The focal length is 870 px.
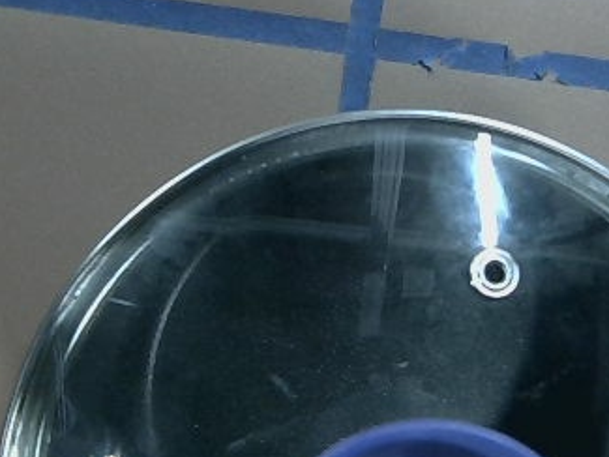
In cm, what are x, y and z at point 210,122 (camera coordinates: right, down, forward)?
(-3.0, -3.4, 28.0)

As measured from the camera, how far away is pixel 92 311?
21.7 cm

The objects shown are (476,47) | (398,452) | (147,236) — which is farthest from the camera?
(476,47)

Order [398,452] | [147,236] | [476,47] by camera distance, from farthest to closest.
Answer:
[476,47], [147,236], [398,452]

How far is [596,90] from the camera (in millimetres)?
278

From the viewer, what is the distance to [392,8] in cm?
27.7

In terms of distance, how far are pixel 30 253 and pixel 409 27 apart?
0.463 ft

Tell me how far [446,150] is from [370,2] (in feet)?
0.262

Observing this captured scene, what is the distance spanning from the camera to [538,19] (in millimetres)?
277

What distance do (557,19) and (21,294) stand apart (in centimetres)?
19.3

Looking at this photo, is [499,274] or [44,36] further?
[44,36]

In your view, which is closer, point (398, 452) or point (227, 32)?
point (398, 452)

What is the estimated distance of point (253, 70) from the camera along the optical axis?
0.279 m

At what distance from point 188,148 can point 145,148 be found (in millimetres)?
14

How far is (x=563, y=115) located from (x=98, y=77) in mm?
150

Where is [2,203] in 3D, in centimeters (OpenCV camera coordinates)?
(-9.5, -0.8, 28.2)

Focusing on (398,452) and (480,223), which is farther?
(480,223)

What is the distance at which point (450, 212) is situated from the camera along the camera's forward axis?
22.5 cm

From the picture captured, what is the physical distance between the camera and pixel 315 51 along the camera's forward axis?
0.913 ft

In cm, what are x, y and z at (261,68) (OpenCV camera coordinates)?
(-1.4, -5.1, 27.9)

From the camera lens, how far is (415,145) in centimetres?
22.0

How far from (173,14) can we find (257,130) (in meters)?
0.046

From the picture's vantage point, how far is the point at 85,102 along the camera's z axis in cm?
28.0
